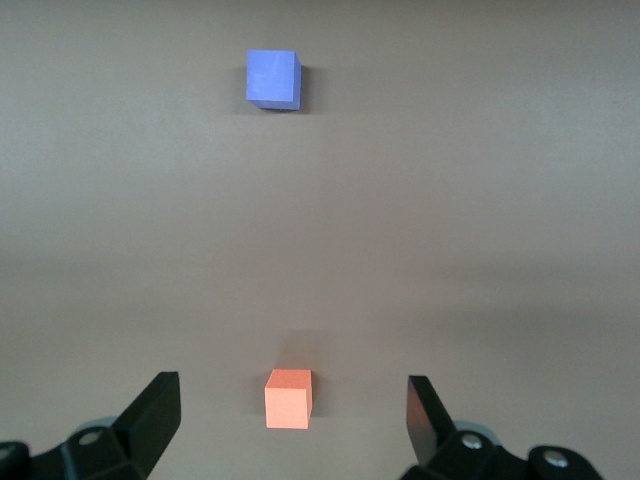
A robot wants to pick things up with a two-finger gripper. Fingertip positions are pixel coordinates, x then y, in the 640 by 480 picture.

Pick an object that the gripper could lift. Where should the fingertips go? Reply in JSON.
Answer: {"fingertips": [[263, 396], [317, 398]]}

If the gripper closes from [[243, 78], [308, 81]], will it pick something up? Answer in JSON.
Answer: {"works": true}

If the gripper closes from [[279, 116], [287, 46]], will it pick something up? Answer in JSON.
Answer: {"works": true}

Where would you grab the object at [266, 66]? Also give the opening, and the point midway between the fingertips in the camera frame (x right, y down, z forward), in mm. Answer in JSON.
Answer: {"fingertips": [[245, 81], [306, 82]], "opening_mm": 80, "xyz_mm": [-61, -209, 505]}

